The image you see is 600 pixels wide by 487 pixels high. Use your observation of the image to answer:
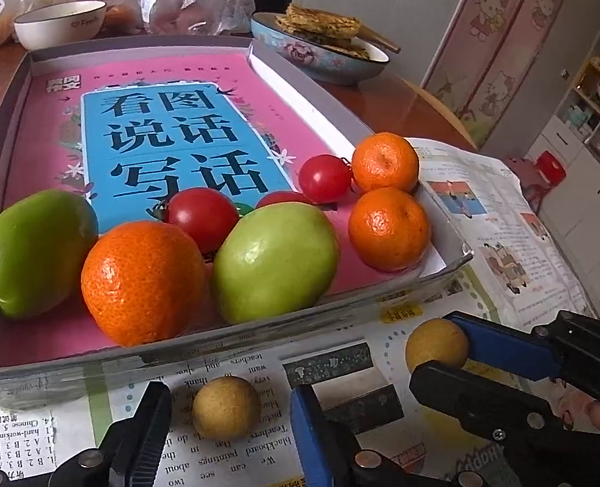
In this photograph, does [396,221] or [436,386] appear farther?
[396,221]

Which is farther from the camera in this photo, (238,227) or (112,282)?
(238,227)

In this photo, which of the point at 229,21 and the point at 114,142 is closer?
the point at 114,142

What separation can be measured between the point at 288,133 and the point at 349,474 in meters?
0.225

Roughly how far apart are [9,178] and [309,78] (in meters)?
0.231

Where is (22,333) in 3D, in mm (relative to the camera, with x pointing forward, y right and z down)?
(97, -103, 30)

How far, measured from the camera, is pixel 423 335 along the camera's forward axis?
125 millimetres

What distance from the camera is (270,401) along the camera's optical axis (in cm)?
12.6

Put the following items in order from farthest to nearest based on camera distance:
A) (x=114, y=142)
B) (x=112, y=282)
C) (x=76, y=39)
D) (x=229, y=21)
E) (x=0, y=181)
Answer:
(x=229, y=21), (x=76, y=39), (x=114, y=142), (x=0, y=181), (x=112, y=282)

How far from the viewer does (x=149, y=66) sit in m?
0.276

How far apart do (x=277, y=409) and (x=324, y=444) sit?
52 mm

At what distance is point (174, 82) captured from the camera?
10.51 inches

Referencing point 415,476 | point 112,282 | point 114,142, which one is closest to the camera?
point 415,476

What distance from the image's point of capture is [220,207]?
14.2cm

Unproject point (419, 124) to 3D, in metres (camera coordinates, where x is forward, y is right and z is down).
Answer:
(0.413, 0.156, -0.155)

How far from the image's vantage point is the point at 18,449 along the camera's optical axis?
0.077 m

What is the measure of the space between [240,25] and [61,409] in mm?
449

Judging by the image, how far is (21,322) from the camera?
0.325 feet

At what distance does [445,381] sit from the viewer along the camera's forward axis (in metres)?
0.108

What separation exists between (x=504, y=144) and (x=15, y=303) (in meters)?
2.884

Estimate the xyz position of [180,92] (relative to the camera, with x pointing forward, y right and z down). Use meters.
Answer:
(0.257, -0.091, -0.128)

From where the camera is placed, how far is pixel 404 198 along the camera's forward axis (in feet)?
0.549

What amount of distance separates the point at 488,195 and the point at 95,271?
36.9 centimetres
